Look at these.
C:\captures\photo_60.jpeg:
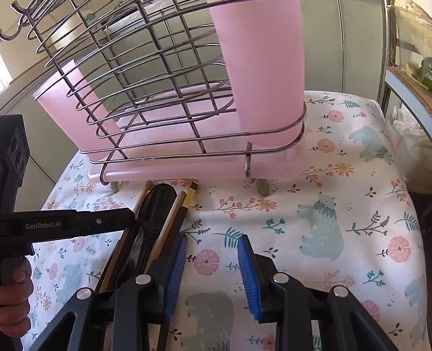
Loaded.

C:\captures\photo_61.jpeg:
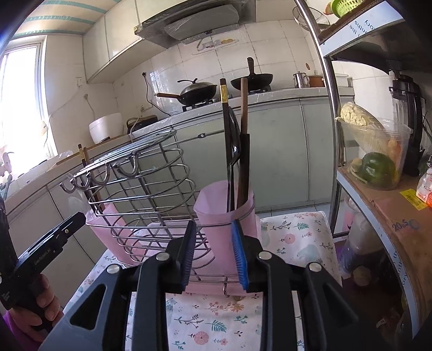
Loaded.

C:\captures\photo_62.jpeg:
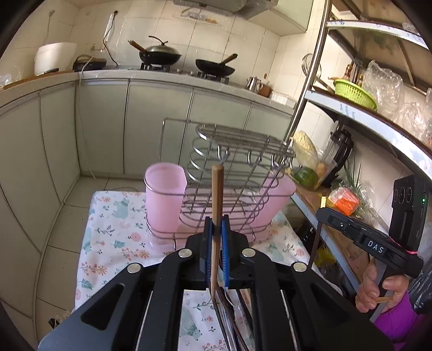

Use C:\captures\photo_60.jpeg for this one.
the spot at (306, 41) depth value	0.680 m.
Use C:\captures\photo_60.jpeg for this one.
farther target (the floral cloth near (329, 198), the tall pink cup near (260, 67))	The floral cloth.
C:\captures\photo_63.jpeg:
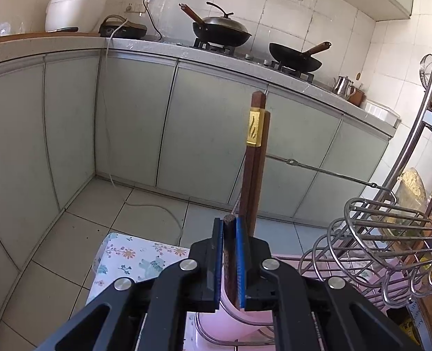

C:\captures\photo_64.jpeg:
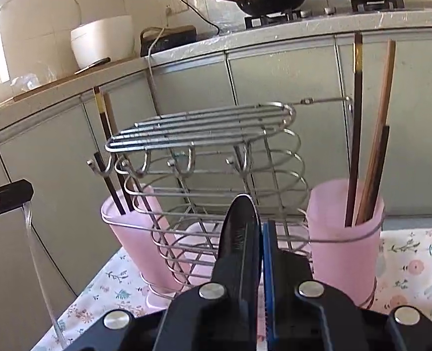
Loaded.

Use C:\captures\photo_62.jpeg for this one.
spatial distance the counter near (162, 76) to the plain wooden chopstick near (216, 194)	0.951 m.
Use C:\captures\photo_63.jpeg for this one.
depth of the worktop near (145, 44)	0.740 m.
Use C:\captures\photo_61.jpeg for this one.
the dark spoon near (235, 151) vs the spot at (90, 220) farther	The spot at (90, 220).
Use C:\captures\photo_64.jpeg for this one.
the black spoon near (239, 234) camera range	0.114 m.
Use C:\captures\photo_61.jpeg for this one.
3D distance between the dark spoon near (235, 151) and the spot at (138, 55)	1.694 m.
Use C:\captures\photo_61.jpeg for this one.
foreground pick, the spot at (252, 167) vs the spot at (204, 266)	The spot at (204, 266).
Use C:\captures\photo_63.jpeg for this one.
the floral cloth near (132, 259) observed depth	0.293 m.
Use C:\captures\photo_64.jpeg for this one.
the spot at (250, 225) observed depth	0.118 m.
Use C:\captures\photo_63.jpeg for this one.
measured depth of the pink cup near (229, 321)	0.134 m.
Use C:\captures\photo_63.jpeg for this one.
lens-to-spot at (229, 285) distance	0.127 m.
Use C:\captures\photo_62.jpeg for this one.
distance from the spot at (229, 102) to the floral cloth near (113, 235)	0.974 m.
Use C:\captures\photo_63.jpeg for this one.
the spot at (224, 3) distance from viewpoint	1.051 m.
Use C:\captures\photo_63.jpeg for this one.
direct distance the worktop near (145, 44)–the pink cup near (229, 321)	0.945 m.
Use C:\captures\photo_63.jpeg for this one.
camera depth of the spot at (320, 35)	1.100 m.
